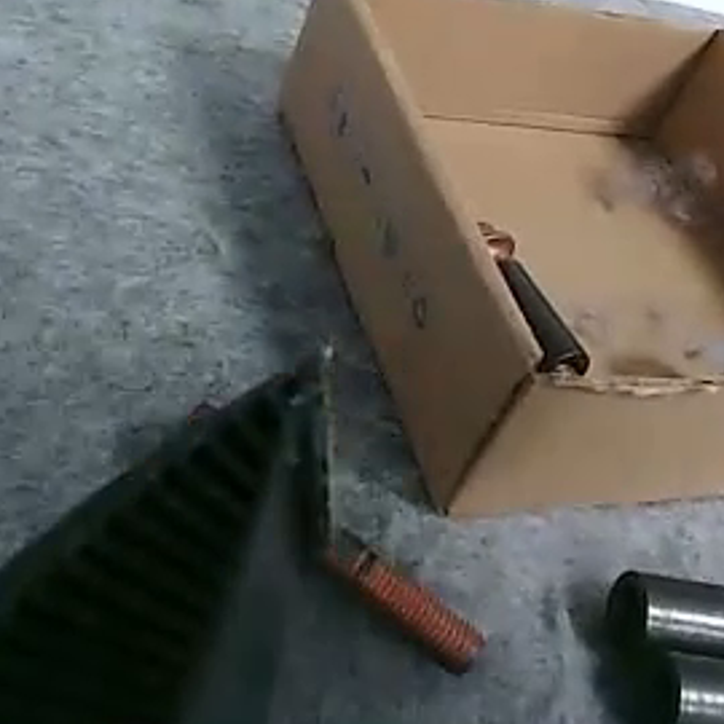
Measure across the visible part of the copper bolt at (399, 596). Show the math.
Physical size: about 3.1 cm
Endpoints: (347, 553), (473, 658)
Size in the image = sqrt((473 - 347)^2 + (658 - 553)^2) = 164 px
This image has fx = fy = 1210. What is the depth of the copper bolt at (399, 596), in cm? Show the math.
Depth = focal length * physical size / size in the image = 1210 * 3.1 / 164 = 22.9 cm
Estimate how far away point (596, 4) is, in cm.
52.7
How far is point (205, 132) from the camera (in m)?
0.352
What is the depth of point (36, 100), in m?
0.337
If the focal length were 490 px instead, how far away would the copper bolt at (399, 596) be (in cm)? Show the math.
Depth = focal length * physical size / size in the image = 490 * 3.1 / 164 = 9.3 cm
